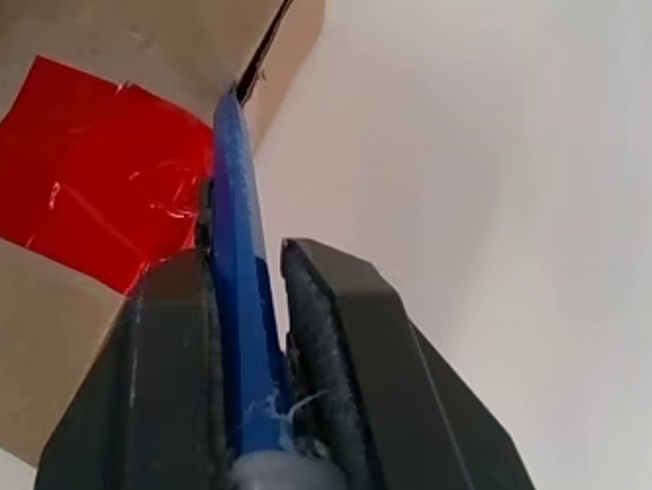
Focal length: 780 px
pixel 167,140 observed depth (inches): 6.7
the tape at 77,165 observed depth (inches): 6.6
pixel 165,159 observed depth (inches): 6.6
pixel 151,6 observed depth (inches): 6.9
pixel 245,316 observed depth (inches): 3.1
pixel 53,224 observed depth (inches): 6.5
